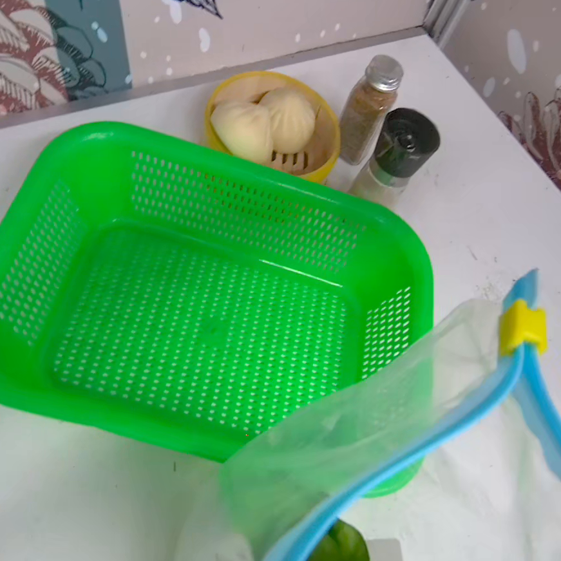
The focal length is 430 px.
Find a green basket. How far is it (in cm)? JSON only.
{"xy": [187, 289], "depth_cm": 46.7}
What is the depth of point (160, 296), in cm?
45.7
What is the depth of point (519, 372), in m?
0.096
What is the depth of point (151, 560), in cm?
36.4
